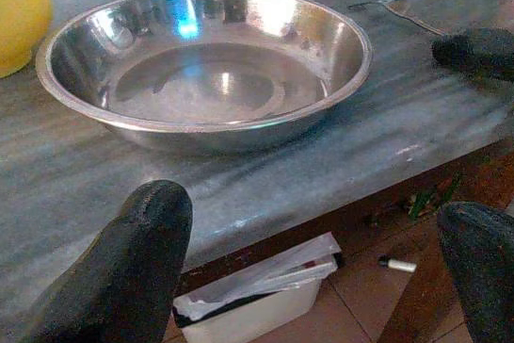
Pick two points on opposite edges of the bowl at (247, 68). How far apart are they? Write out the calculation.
True size ≈ 15.4 cm
Endpoints: (39, 78), (370, 63)
Size in pixels = √((370 - 39)² + (78 - 63)²) = 331 px
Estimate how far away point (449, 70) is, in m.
0.25
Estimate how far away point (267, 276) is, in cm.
63.9
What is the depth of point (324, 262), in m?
0.65
